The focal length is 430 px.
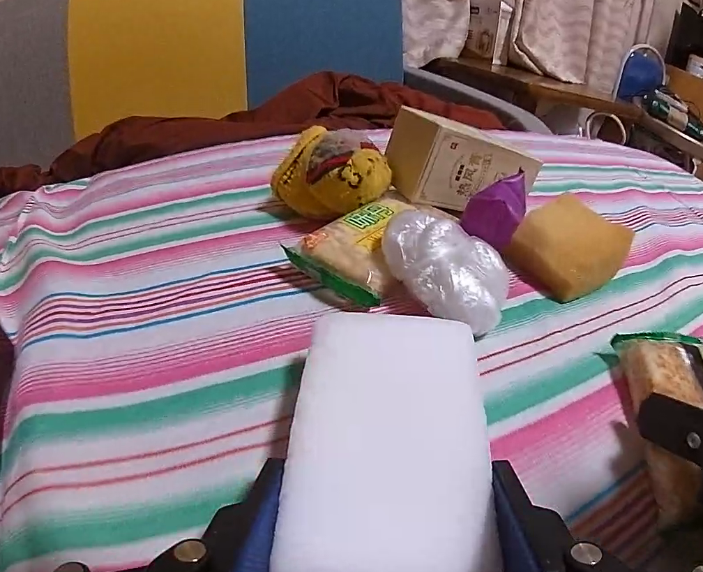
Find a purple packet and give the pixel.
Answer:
(498, 209)

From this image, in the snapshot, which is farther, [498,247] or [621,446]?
[498,247]

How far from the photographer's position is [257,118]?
534mm

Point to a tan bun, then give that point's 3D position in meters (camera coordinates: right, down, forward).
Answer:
(571, 255), at (0.121, -0.021, 0.217)

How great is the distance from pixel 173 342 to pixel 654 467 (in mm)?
203

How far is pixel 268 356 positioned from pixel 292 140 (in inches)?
11.67

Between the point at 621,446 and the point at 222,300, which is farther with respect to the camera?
the point at 222,300

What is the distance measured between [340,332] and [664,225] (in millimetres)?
364

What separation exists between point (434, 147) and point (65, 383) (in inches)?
8.77

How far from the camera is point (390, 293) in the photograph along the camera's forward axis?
0.201 meters

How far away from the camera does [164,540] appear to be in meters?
0.102

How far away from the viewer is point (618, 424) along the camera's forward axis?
0.478 ft

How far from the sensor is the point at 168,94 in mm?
775

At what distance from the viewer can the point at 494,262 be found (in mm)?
186

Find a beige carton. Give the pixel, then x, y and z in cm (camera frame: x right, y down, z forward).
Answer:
(459, 164), at (6.5, -7.6, 25.0)

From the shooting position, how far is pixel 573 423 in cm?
14.7

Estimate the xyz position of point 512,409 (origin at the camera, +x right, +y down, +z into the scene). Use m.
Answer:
(0.063, 0.047, 0.153)

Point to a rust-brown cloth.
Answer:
[250, 119]

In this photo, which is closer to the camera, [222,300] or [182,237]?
[222,300]

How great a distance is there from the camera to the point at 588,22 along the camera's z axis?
3.692 ft

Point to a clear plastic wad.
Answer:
(446, 272)

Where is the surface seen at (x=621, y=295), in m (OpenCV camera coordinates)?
(0.166, 0.001, 0.228)

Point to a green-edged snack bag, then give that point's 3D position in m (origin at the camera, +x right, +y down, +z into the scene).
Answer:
[348, 251], at (-0.002, -0.017, 0.209)
